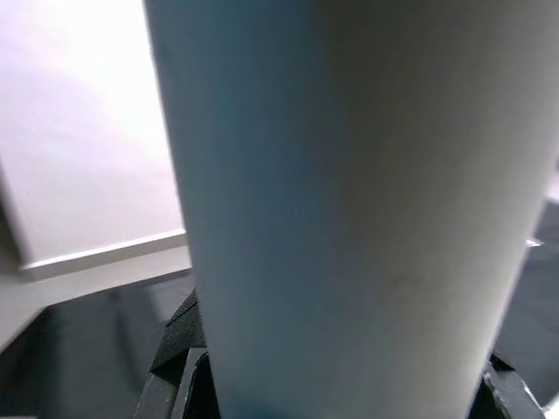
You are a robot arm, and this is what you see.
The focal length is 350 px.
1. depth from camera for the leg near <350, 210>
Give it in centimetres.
4.5
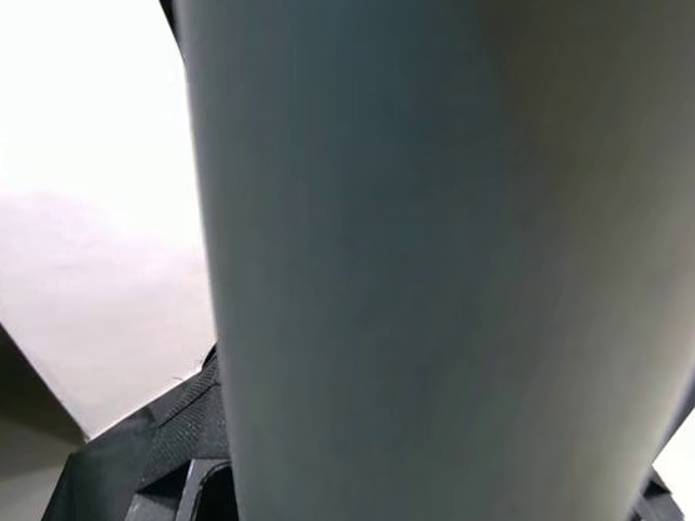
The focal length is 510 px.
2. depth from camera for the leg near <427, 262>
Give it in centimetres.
4.5
